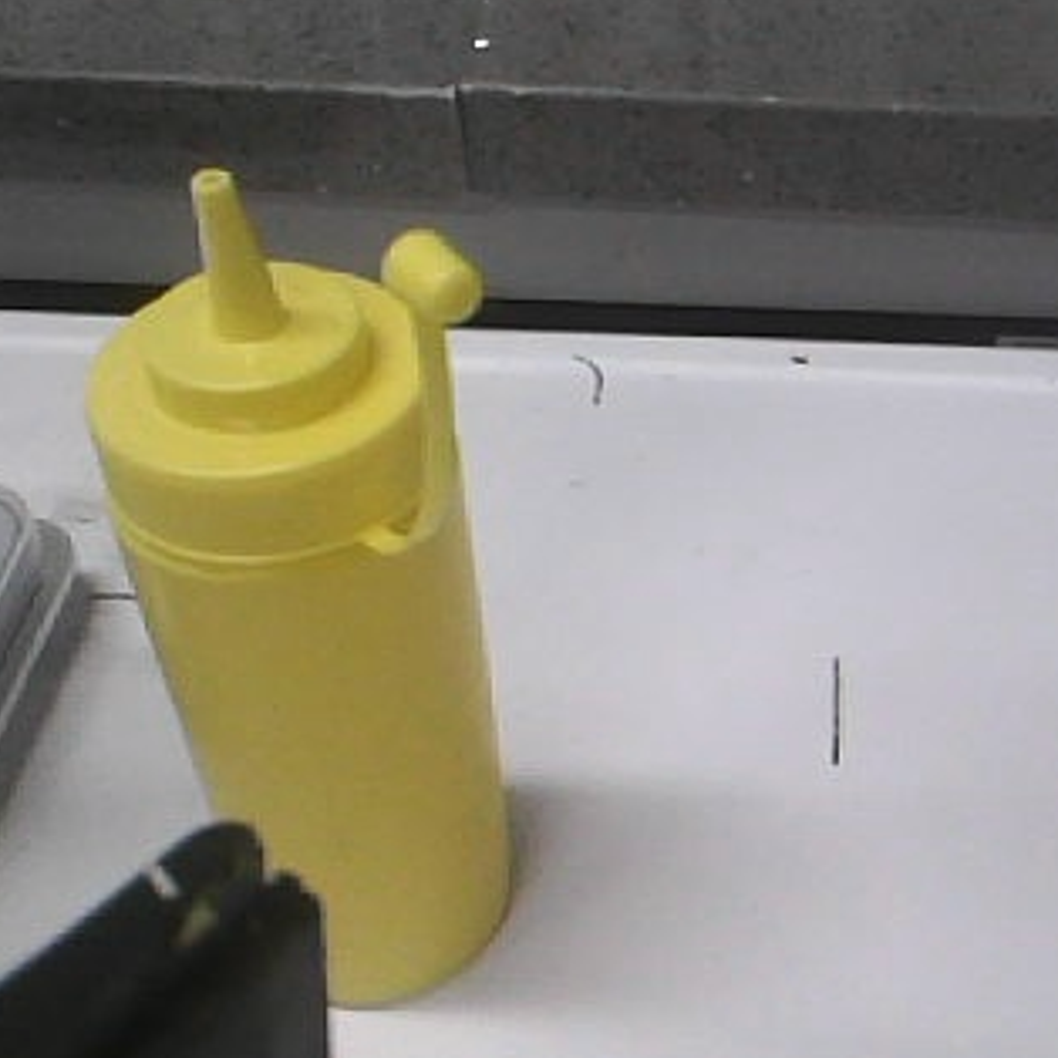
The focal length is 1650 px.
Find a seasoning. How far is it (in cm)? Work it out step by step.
Location: (311, 635)
Edge pixels: (139, 596), (472, 578)
Apparent size = sqrt((472 - 139)^2 + (596 - 578)^2) = 333 px
True size ≈ 5.8 cm
Distance from the camera = focal length * true size / apparent size = 1650 * 5.8 / 333 = 28.7 cm
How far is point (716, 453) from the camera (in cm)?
52.5
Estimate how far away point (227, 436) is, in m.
0.28
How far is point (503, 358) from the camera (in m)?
0.56
